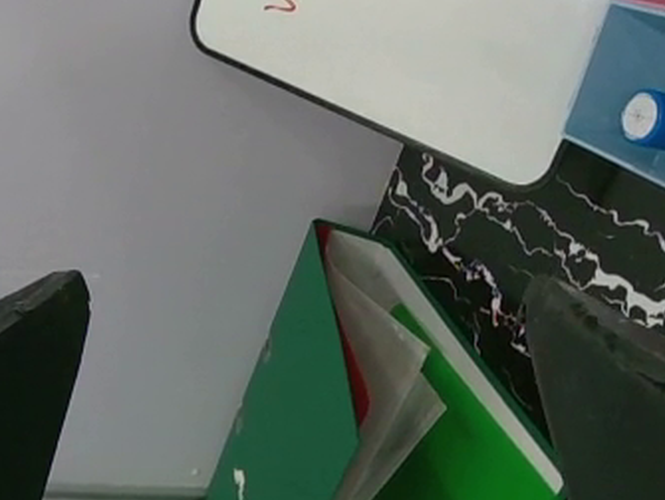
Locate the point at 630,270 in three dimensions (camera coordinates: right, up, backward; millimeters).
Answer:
(171, -11, -449)

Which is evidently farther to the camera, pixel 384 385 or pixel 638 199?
pixel 384 385

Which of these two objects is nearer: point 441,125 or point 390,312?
point 441,125

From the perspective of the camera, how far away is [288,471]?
1.750ft

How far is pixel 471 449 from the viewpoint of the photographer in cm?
54.2

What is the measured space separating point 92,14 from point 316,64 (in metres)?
0.173

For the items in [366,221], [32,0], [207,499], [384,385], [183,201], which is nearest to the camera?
[32,0]

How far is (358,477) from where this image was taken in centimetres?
62.7

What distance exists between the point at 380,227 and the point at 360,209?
0.96 inches

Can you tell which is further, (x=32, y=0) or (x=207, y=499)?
(x=207, y=499)

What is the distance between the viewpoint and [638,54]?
0.404 m

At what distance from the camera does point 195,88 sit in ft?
1.998

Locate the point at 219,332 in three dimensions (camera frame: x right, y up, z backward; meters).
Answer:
(-0.104, -0.075, -0.718)

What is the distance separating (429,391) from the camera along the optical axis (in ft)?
1.894

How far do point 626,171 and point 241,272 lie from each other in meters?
0.356

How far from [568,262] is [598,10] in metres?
0.156

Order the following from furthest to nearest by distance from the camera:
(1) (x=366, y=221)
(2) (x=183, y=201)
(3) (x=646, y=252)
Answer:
(1) (x=366, y=221), (2) (x=183, y=201), (3) (x=646, y=252)

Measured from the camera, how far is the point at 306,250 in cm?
65.6

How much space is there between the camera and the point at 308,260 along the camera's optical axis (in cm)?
64.0

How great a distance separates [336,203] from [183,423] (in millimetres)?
259

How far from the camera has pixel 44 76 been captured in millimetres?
565

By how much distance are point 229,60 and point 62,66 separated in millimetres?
125

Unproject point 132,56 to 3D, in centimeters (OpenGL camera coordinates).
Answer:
(-15.4, 14.9, -58.1)
